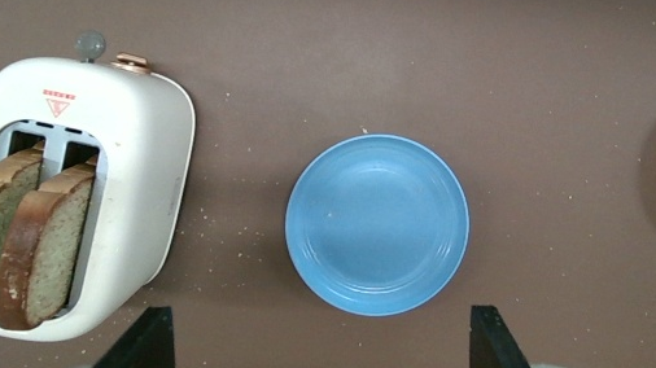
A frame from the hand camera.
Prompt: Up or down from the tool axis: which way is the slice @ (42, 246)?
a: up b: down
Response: b

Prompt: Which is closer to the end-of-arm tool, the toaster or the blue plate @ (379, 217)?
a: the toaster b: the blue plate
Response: a

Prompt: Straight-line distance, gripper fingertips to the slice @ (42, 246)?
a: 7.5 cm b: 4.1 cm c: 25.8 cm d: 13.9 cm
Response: c

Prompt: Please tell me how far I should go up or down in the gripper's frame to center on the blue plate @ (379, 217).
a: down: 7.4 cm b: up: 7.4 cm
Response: a

